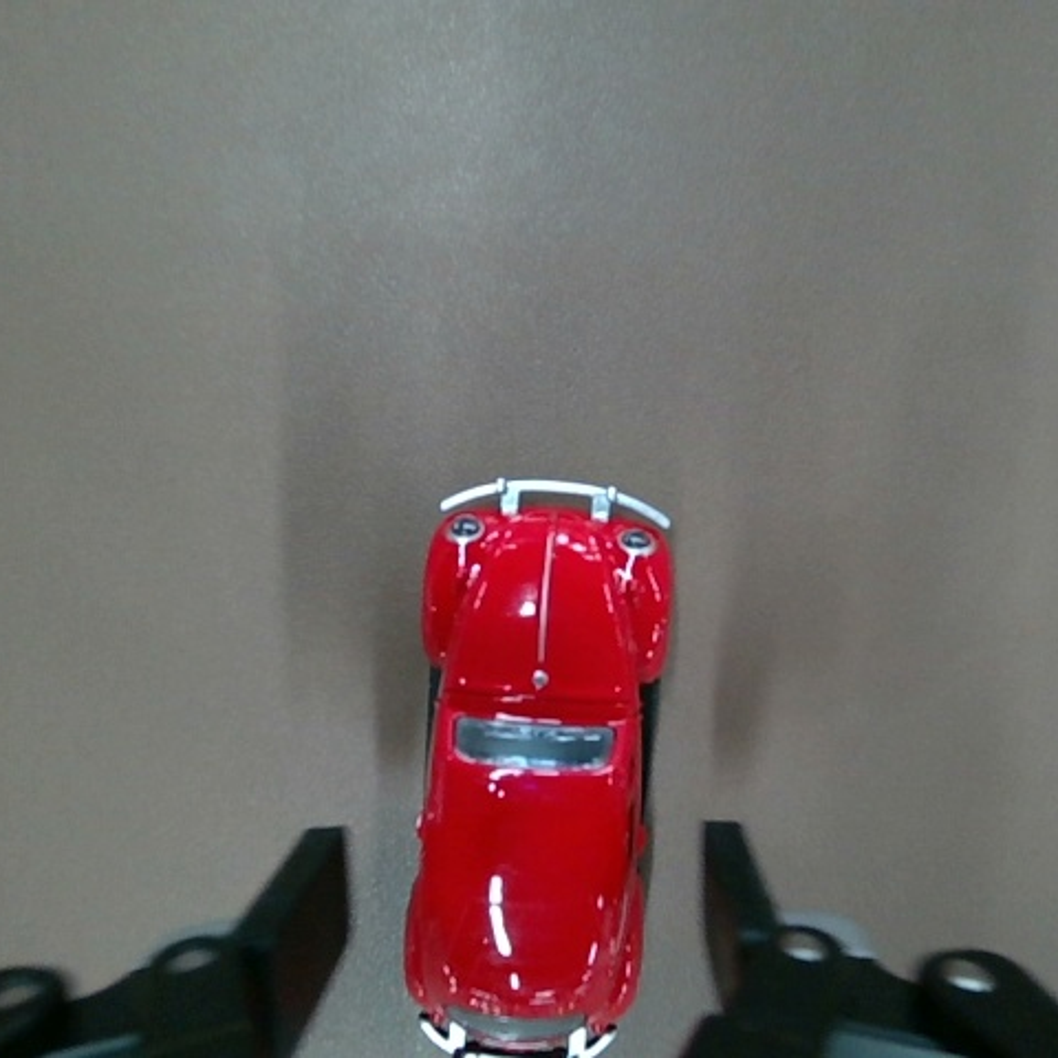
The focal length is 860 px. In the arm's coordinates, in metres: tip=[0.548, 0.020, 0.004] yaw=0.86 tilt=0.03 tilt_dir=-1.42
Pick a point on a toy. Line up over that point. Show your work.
Toy: pixel (532, 772)
Where the gripper would land: (526, 861)
Error right in the image ~ 0.004 m
Error up in the image ~ 0.029 m
Image right, in the arm's axes = (cos(yaw), sin(yaw)) = (cos(0.86), sin(0.86)) = (0.652, 0.758)
Image up, in the arm's axes = (-sin(yaw), cos(yaw)) = (-0.758, 0.652)
Move = error right * image right + error up * image up = 0.004 * (0.652, 0.758) + 0.029 * (-0.758, 0.652) = (-0.019, 0.022) m
Goal = tip + move = (0.548, 0.020) + (-0.019, 0.022) = (0.529, 0.042) m
Length of the move = sqrt((-0.019)**2 + 0.022**2) = 0.029 m
Lined up before the move (within 0.02 m)? 0.029 >= 0.02, so no
